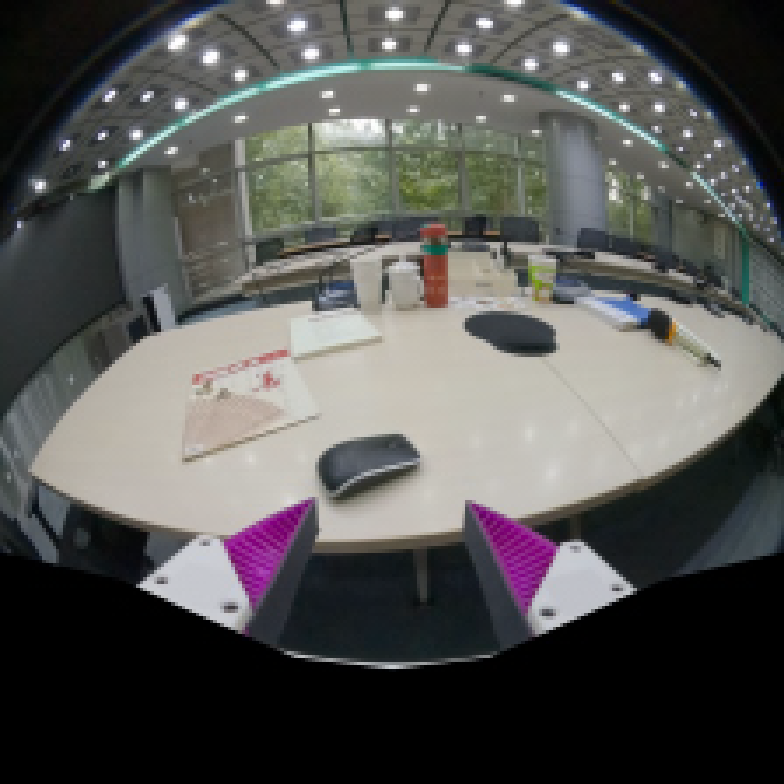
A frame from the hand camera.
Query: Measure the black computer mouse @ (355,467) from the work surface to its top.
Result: 0.026 m
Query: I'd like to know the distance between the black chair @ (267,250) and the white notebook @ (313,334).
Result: 4.538 m
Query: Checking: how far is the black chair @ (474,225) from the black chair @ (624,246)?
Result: 2.523 m
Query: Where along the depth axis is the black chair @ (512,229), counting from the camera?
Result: 3.035 m
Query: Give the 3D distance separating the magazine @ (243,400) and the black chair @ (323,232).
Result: 4.375 m
